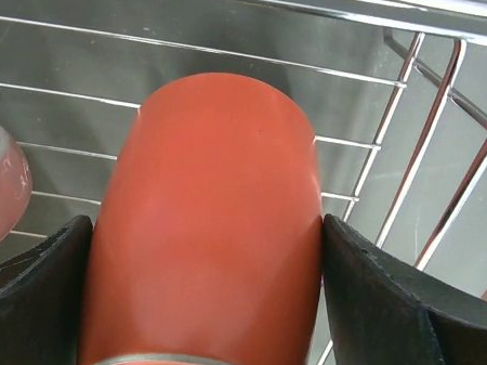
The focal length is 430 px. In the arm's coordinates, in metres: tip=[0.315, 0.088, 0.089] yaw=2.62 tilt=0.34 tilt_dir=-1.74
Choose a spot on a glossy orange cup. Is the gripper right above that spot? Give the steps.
Glossy orange cup: pixel (202, 290)
Where the gripper would land: (210, 224)
Error right in the picture ≈ 0.004 m
Error up in the picture ≈ 0.016 m, ignoring height (the point only appears below the landing spot because of the viewpoint)
Picture right, in the arm's axes = (cos(yaw), sin(yaw)) = (cos(2.62), sin(2.62)) = (-0.867, 0.498)
Picture up, in the arm's axes = (-sin(yaw), cos(yaw)) = (-0.498, -0.867)
Move = error right × picture right + error up × picture up = 0.004 × (-0.867, 0.498) + 0.016 × (-0.498, -0.867) = (-0.011, -0.012) m
Target = tip + move = (0.315, 0.088) + (-0.011, -0.012) = (0.304, 0.076) m
Distance to move = √((-0.011)² + (-0.012)²) = 0.016 m
Lined up (within 0.02 m)? 0.016 < 0.02, so yes
